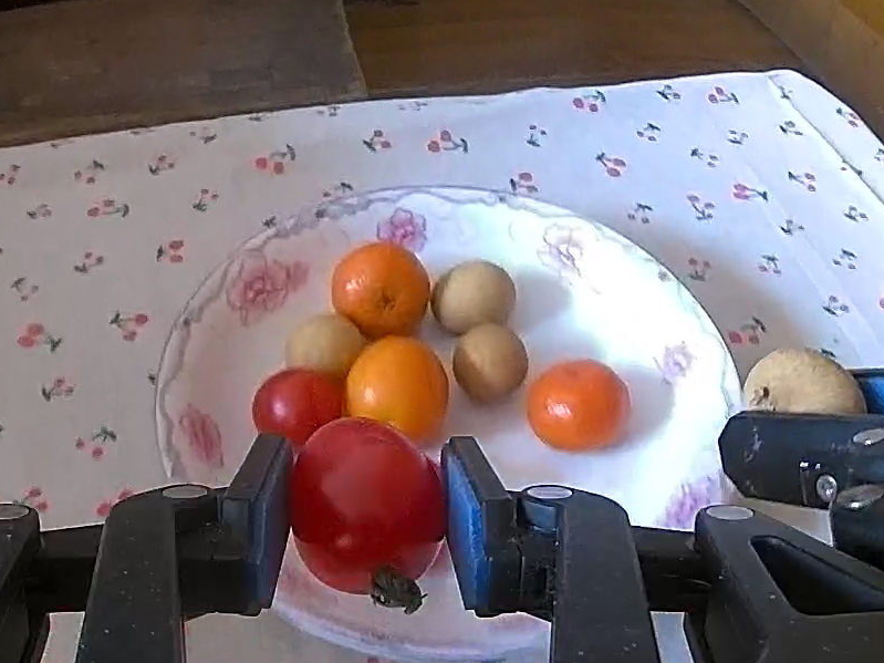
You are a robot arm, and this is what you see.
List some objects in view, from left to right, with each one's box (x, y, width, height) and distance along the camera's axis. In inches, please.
- white floral plate: [156, 188, 585, 473]; 11.9 in
- orange fruit: [331, 242, 100, 98]; 11.0 in
- orange fruit: [345, 335, 104, 106]; 9.9 in
- orange fruit: [527, 360, 104, 92]; 9.8 in

